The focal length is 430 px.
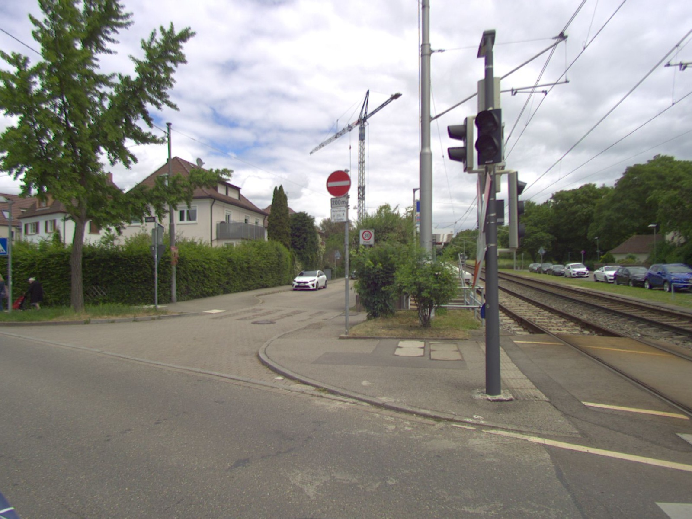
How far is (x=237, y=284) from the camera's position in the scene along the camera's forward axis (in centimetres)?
2654

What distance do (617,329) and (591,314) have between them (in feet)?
13.6

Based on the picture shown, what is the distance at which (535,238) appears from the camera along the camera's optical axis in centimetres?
8190

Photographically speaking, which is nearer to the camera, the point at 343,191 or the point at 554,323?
the point at 343,191

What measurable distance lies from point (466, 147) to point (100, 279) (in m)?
17.2

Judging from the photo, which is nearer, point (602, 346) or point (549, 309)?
point (602, 346)

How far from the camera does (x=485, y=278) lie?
4783mm

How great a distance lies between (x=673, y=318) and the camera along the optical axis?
13318 mm

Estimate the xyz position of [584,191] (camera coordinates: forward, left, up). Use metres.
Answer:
(79.95, -41.92, 11.64)

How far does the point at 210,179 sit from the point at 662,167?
69147mm

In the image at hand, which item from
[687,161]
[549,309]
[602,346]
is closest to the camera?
[602,346]

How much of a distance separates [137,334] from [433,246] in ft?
26.9

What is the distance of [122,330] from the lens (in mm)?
11603

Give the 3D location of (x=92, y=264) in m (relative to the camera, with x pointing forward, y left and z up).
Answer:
(17.39, 10.67, -0.20)

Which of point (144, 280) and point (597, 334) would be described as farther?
point (144, 280)

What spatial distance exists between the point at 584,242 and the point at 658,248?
38.6 m

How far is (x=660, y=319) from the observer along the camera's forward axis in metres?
11.7

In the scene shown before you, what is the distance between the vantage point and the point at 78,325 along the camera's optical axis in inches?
521

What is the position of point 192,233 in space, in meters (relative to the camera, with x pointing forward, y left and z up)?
(34.49, 12.61, 2.07)

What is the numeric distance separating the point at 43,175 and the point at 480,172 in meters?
13.5

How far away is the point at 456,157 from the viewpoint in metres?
5.37

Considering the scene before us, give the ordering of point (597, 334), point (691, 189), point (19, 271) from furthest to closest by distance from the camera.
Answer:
1. point (691, 189)
2. point (19, 271)
3. point (597, 334)

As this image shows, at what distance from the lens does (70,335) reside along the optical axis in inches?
427
